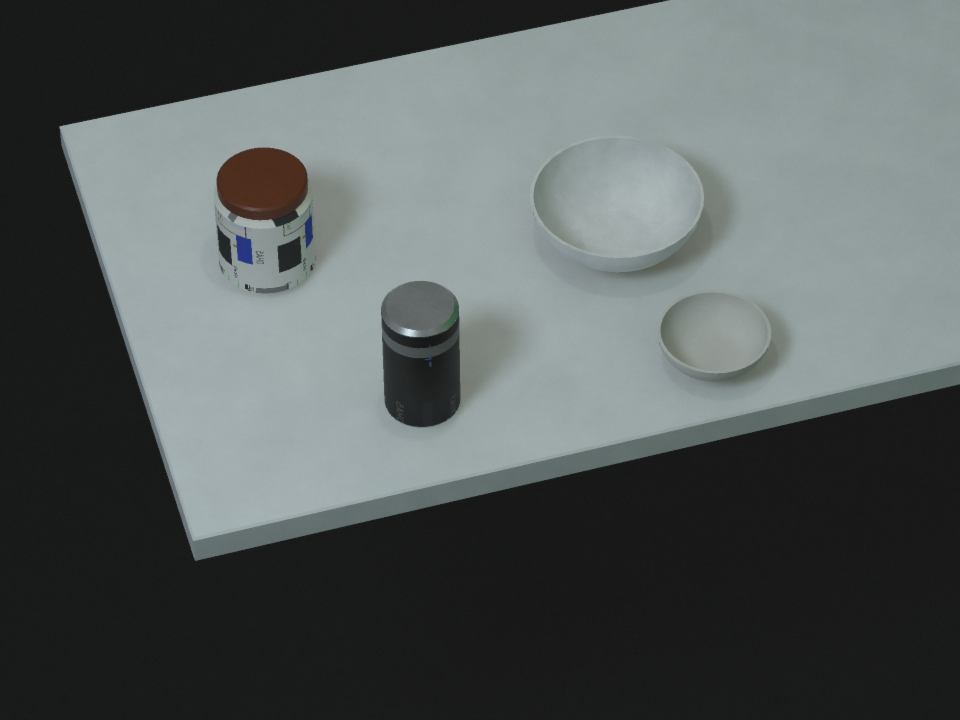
true distance the jar at (x=264, y=220) to the bowl at (x=713, y=335) (m):
0.4
the can at (x=421, y=353) z-depth (m):
3.1
camera depth of the bowl at (x=713, y=335) (m):
3.3
the jar at (x=264, y=220) z distance from camera (m):
3.3
pixel (x=539, y=79) camera depth (m):
3.5
estimated depth of pixel (x=573, y=172) (m):
3.4
which farther pixel (x=544, y=223) vs pixel (x=754, y=457):
pixel (x=754, y=457)
